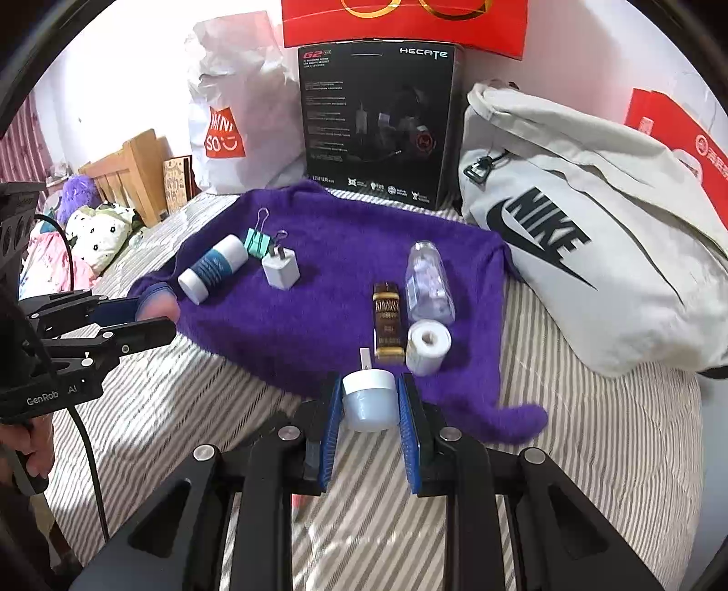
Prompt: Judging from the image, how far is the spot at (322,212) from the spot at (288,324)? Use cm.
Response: 16.0 centimeters

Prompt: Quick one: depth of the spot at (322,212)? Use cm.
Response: 32.3 centimeters

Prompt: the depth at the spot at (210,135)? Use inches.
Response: 12.3 inches

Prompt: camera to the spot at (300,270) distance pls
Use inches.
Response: 10.9 inches

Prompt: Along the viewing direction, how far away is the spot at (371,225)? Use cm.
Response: 31.0 centimeters

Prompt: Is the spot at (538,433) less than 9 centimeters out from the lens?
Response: no

